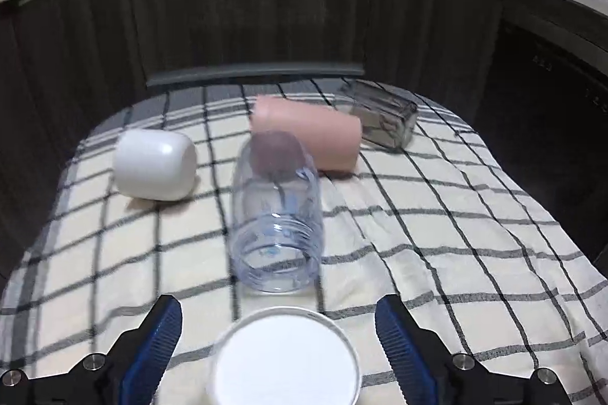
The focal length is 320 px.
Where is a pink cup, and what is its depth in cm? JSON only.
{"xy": [328, 133], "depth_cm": 28.8}
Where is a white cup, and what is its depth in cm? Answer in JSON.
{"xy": [154, 164], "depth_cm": 25.6}
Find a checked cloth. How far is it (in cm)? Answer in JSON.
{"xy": [431, 224], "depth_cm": 27.4}
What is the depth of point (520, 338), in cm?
18.1
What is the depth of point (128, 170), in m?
0.256
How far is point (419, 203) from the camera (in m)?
0.295
